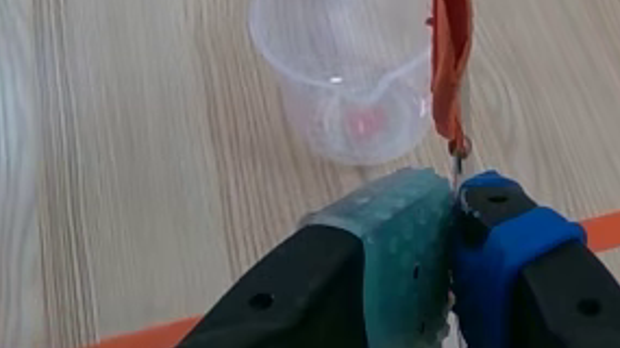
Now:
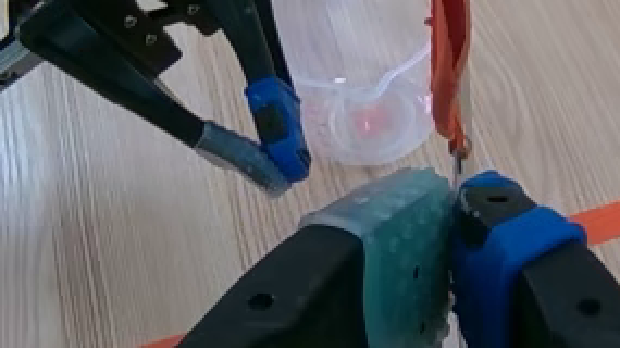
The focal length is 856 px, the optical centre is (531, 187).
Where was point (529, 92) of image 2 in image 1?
[525, 100]
